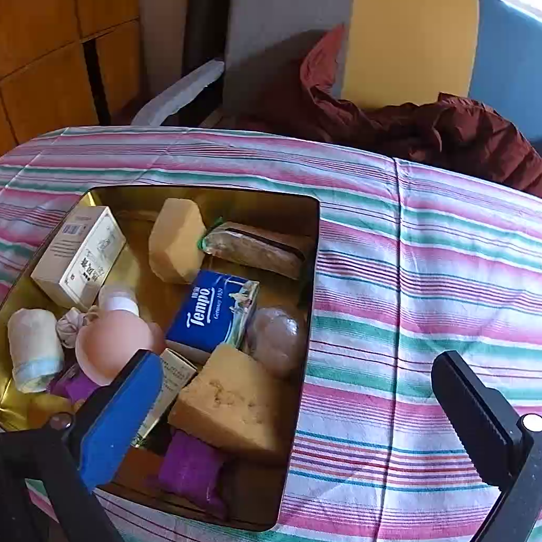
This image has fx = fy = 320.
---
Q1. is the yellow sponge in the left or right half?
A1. left

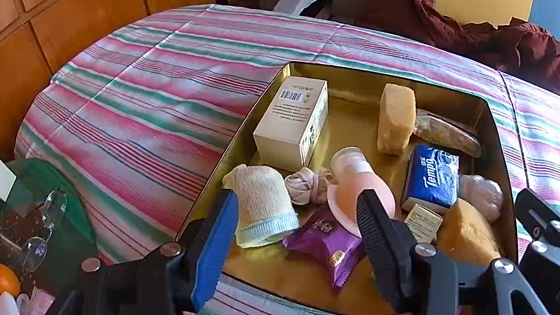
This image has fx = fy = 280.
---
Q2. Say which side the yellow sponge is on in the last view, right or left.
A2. right

